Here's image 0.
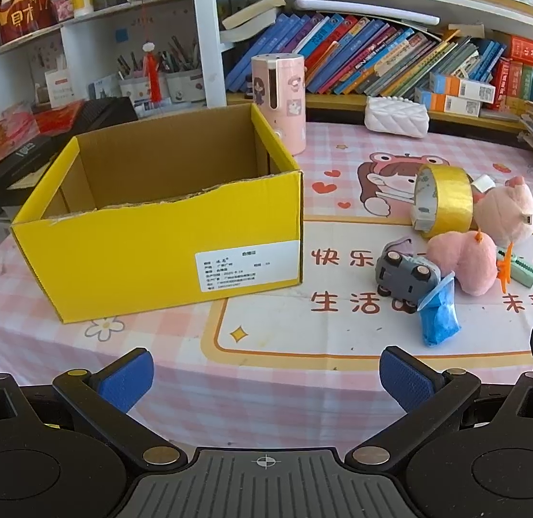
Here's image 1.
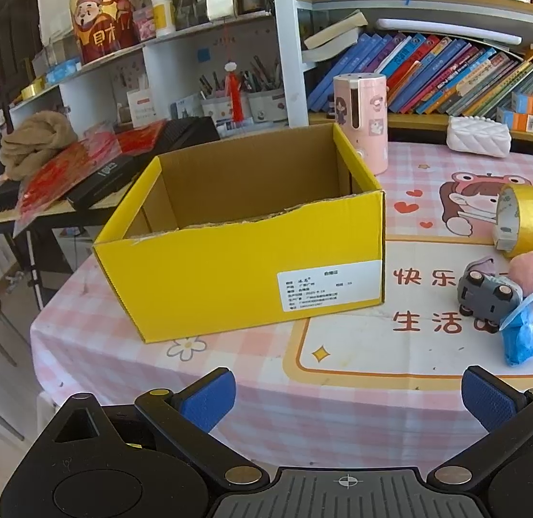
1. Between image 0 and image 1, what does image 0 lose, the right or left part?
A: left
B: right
A
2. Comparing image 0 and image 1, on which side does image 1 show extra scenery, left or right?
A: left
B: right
A
